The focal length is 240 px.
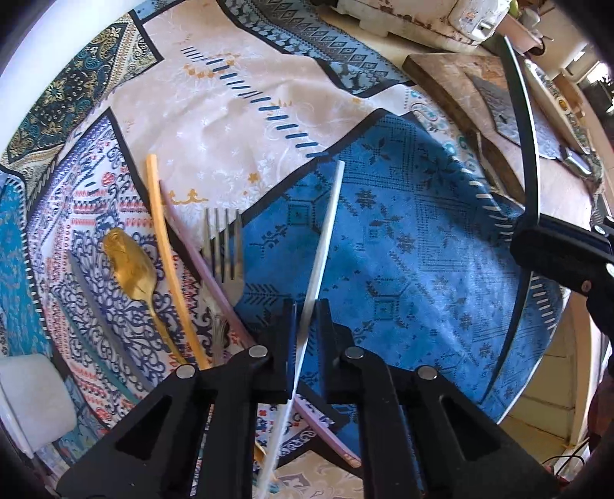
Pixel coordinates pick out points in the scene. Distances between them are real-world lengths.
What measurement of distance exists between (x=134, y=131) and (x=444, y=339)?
0.284 meters

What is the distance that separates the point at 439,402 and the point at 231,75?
237mm

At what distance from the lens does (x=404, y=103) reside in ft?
0.514

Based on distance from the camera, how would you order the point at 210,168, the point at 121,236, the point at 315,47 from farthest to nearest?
the point at 315,47 → the point at 210,168 → the point at 121,236

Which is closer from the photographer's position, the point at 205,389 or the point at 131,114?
the point at 205,389

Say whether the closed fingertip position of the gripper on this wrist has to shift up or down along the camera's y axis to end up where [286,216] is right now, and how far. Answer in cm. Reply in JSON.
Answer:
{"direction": "up", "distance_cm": 5.3}

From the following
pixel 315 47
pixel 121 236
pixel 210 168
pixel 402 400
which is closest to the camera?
pixel 402 400

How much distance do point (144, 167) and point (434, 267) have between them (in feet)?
0.695

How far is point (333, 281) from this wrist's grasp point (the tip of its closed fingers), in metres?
0.022

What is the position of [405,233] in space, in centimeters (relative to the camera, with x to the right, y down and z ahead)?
(6.2, -0.9, 14.1)

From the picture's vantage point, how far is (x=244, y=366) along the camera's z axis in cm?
7.0

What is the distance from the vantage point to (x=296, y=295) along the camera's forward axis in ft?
0.424

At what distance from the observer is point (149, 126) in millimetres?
139

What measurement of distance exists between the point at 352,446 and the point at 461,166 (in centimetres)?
20.3

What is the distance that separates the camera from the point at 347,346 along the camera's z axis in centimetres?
8.5

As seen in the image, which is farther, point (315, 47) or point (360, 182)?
point (315, 47)

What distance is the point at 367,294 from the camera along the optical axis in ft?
0.435

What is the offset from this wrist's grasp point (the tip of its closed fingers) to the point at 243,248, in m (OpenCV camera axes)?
(-0.036, -0.034, 0.000)

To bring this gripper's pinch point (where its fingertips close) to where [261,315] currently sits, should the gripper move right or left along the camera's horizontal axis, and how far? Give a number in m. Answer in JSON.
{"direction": "left", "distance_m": 0.026}

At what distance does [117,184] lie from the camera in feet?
0.425

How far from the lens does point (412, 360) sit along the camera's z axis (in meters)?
0.128

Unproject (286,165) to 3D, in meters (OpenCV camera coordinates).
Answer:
(-0.013, -0.051, 0.141)

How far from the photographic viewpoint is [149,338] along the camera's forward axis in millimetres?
117

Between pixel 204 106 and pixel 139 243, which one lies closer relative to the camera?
pixel 139 243

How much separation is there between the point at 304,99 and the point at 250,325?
0.511 feet

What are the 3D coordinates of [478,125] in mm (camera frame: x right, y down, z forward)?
(149, -106, 145)

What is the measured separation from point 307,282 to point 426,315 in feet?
0.262
